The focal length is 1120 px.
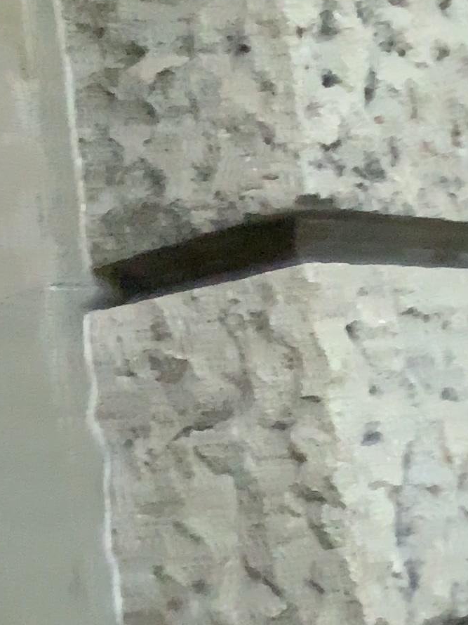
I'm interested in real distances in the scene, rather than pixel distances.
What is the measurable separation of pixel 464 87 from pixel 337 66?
324 millimetres

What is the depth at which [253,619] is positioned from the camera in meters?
1.31

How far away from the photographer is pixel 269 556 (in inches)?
51.1

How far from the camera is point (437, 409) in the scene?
4.80 ft

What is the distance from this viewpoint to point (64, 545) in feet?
4.75

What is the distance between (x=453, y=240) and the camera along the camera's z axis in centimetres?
171

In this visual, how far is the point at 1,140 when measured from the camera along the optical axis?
154 cm

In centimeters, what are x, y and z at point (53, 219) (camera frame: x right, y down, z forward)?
(-25, -13, 152)

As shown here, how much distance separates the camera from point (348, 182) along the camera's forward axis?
1.39 m

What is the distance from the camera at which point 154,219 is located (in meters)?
1.43

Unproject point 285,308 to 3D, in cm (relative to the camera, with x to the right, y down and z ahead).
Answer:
(6, 0, 130)

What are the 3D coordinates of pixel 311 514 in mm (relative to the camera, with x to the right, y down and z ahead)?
(87, 228, 1273)

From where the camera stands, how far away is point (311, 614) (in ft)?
4.17
